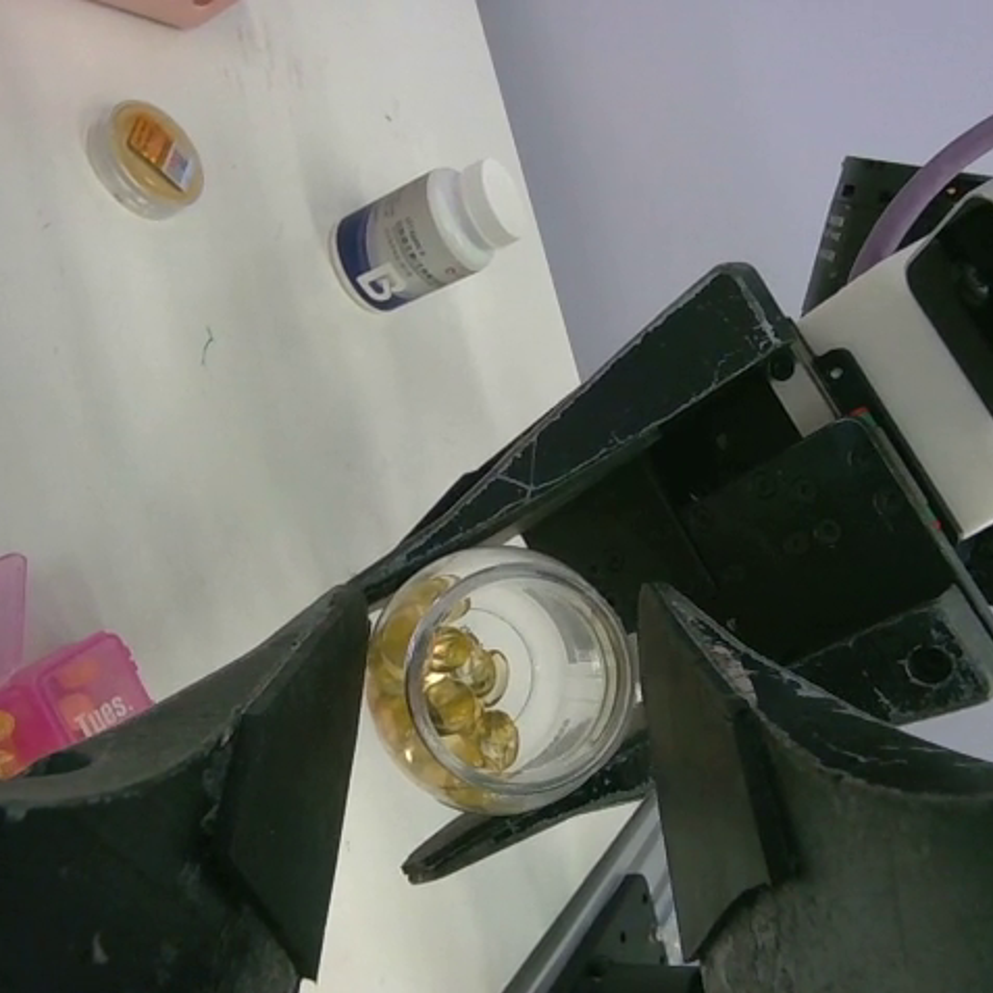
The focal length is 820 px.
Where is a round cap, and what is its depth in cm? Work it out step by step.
Position in the image: (492, 202)
Opposite edges: (473, 163), (512, 241)
Span in pixels = √((512 - 473)² + (241 - 163)²) = 87 px
Actual span ≈ 3.8 cm
Distance from the camera = focal length · actual span / span in pixels = 820 · 3.8 / 87 = 35.8 cm
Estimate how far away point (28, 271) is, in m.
0.254
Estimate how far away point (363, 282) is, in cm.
39.0
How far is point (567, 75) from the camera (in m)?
0.675
